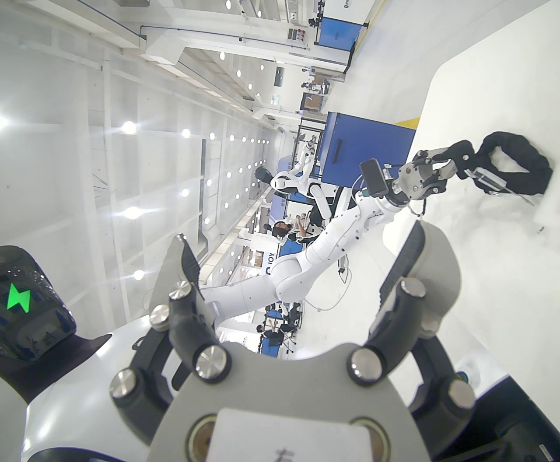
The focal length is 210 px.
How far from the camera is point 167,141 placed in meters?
4.092

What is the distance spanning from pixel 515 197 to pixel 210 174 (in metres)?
5.717

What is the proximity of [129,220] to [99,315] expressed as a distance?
1611 millimetres

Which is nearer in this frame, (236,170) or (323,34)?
(323,34)

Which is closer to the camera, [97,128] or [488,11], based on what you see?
[488,11]

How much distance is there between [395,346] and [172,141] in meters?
5.088

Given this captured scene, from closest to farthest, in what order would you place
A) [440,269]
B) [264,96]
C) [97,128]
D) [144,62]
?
1. [440,269]
2. [97,128]
3. [144,62]
4. [264,96]

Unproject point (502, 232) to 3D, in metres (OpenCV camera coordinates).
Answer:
(0.369, 0.020, 0.347)

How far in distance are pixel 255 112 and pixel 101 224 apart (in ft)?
15.487

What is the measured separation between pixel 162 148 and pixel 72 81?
5.417 ft

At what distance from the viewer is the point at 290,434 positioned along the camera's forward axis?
0.145 ft

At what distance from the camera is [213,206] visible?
18.753ft

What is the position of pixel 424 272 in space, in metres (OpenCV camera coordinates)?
(0.053, 0.020, 0.081)

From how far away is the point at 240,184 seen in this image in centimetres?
632.9

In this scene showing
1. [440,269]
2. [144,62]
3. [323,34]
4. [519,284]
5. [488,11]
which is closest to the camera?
[440,269]

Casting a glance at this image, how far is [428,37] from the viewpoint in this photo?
184.2 cm

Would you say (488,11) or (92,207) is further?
(92,207)

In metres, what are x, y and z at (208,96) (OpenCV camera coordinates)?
(-1.885, -3.003, 4.946)

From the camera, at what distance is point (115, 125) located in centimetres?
308.9

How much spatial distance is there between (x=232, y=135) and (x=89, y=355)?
623.9cm

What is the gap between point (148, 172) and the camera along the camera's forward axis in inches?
149.51

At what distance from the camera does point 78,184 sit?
270.6 cm

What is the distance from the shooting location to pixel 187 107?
4.459 metres
